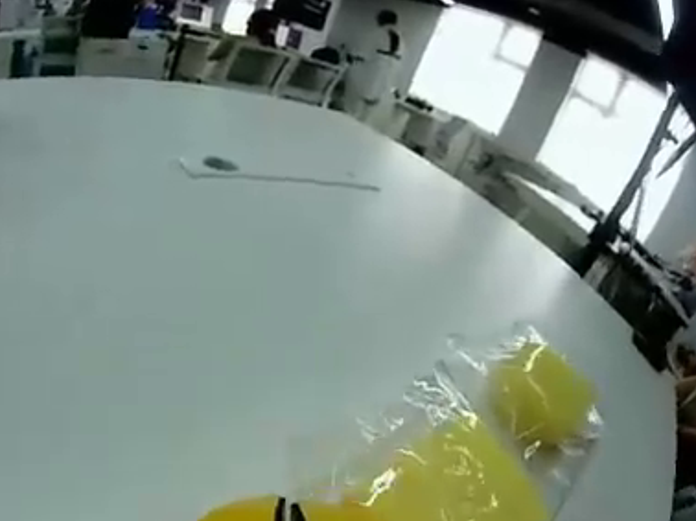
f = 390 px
Q1. What's farther from the viewpoint: the square yellow block at <455, 497> or the spot at pixel <383, 433>?
A1. The spot at pixel <383, 433>

Q2. How far is the spot at pixel <566, 286> from where the picture was taken, in centimeters?
A2. 61.9 centimeters

Q3. Next, the distance between the spot at pixel <558, 275> and the square yellow block at <455, 497>. Give it in centimeters.
A3. 63.3 centimeters

Q4. Please estimate how far the spot at pixel <140, 159> lies from the spot at pixel <383, 433>. Give it in centimeters.
A4. 35.8 centimeters

Q5. Depth reading at the spot at pixel <140, 159>, in centimeters?
A5. 36.6 centimeters

